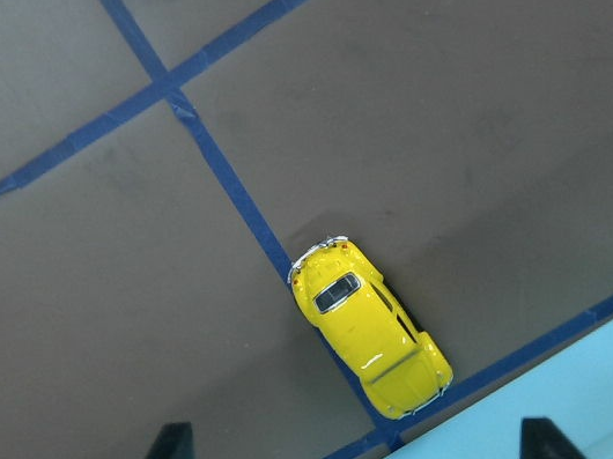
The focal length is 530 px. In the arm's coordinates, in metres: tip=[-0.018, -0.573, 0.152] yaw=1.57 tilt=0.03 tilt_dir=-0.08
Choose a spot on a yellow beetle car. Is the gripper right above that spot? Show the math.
Yellow beetle car: pixel (401, 370)
Spot straight below the gripper: (338, 323)
Gap right in the image: about 0.034 m
Gap up in the image: about -0.028 m
Image right, in the arm's axes = (cos(yaw), sin(yaw)) = (cos(1.57), sin(1.57)) = (0.001, 1.000)
Image up, in the arm's axes = (-sin(yaw), cos(yaw)) = (-1.000, 0.001)
Move = gap right * image right + gap up * image up = 0.034 * (0.001, 1.000) + (-0.028) * (-1.000, 0.001) = (0.028, 0.034) m
New position = tip + move = (-0.018, -0.573) + (0.028, 0.034) = (0.010, -0.539) m
Distance to move = sqrt(0.028^2 + 0.034^2) = 0.044 m
Lined up (within 0.02 m)? 0.044 >= 0.02, so no
